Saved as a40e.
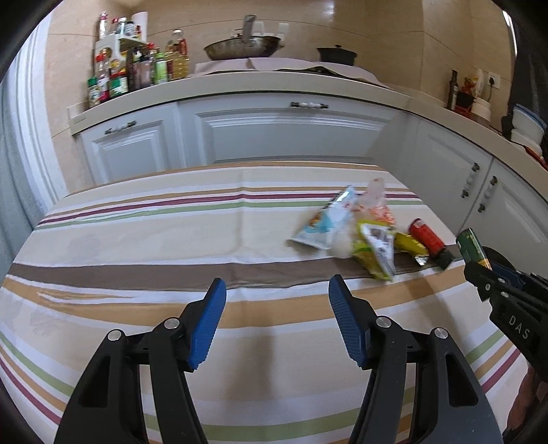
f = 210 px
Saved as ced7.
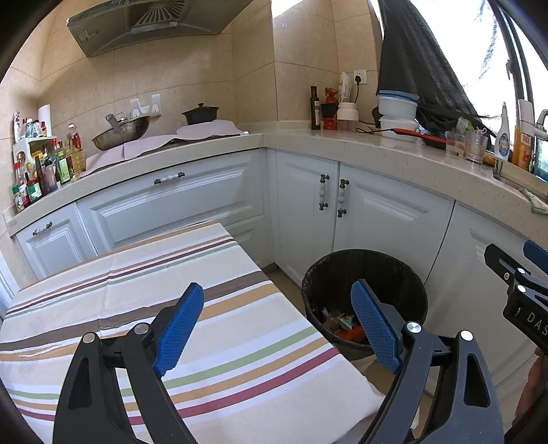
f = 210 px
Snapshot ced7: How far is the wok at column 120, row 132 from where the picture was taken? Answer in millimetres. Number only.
618
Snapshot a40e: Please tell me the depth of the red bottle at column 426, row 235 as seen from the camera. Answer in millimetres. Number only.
197
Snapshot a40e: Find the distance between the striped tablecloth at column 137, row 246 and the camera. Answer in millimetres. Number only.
198
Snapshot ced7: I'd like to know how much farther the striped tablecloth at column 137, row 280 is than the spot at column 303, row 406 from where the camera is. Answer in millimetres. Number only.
171
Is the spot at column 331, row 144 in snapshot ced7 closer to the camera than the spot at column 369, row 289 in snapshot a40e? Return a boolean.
False
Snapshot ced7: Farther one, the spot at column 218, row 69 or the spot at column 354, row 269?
spot at column 218, row 69
